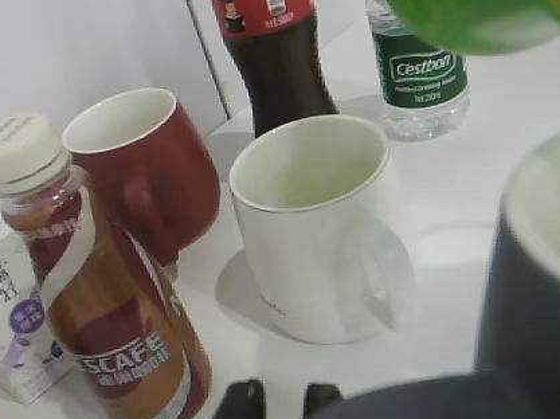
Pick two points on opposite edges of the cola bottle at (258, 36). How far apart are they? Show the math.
Physical size ≈ 5.7 cm
Edge pixels: (227, 46), (315, 19)
Size in the image = √((315 - 227)² + (46 - 19)²) = 92 px
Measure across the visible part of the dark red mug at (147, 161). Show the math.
Physical size ≈ 11.3 cm
Edge pixels: (105, 99), (199, 237)
Size in the image = √((199 - 105)² + (237 - 99)²) = 167 px
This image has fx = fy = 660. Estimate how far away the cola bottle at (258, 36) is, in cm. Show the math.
Distance = focal length · physical size / size in the image = 660 · 5.7 / 92 = 40.9 cm
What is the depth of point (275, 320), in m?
0.354
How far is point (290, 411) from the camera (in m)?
0.315
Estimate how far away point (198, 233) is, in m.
0.443
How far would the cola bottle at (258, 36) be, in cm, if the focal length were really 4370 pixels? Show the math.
Distance = focal length · physical size / size in the image = 4370 · 5.7 / 92 = 270.8 cm
